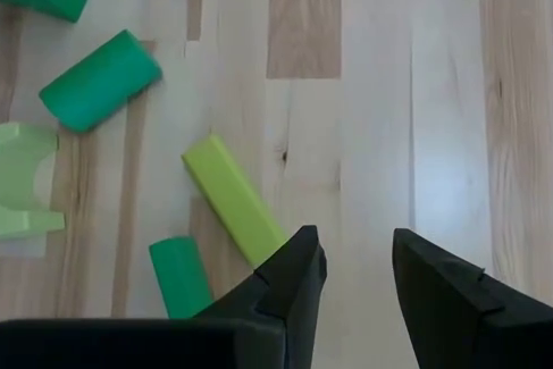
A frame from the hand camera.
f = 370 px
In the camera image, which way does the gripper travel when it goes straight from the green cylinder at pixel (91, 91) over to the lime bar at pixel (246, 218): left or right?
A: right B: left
A
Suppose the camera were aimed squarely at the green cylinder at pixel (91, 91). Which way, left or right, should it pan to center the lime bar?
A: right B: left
A
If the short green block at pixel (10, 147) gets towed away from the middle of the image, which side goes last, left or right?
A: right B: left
A
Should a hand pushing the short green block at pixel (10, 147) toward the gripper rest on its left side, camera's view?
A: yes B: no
A
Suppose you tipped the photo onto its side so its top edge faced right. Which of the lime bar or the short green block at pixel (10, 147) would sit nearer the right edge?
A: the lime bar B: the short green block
B
